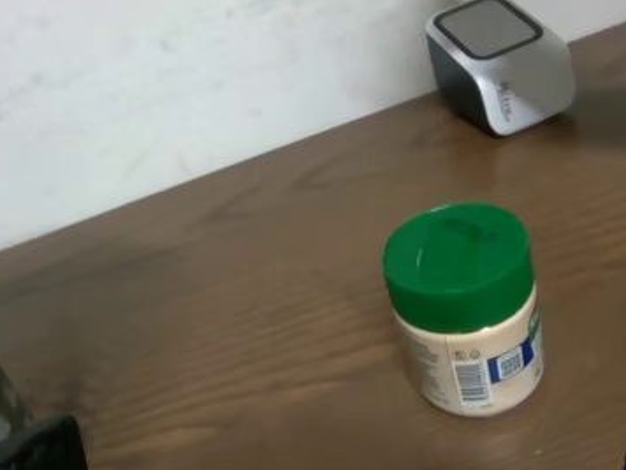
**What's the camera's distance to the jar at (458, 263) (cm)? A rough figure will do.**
25 centimetres

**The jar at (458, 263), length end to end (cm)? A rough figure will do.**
10 centimetres

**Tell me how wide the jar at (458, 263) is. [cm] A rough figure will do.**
6 centimetres

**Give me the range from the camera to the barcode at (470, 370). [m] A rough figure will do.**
0.26 metres

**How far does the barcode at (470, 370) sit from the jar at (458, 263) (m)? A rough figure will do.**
0.05 metres

